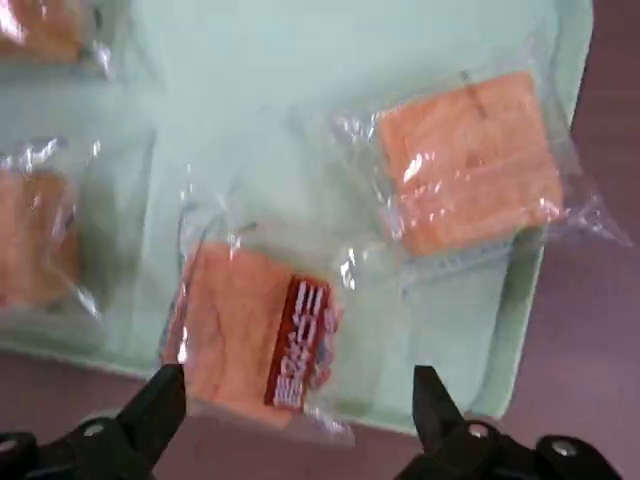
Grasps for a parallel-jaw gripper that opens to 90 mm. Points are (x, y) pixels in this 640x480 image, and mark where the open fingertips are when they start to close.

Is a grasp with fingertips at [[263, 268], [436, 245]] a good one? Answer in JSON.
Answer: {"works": false, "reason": "finger_hits_object"}

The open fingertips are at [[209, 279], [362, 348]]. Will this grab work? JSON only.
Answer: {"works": false, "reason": "finger_hits_object"}

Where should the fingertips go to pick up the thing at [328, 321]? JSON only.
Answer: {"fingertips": [[163, 340], [317, 397]]}

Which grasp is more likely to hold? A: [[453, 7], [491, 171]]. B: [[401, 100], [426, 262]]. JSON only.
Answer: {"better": "B", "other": "finger_hits_object"}

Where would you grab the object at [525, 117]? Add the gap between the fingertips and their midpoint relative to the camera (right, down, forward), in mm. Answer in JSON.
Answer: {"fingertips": [[443, 89], [472, 254]], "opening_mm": 87, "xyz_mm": [71, -38, 202]}

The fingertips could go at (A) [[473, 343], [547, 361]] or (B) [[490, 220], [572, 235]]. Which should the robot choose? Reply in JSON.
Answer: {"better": "A", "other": "slips"}

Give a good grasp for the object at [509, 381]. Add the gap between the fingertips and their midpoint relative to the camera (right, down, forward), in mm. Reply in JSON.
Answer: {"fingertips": [[491, 316], [541, 327]], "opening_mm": 29, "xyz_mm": [112, 44, 221]}

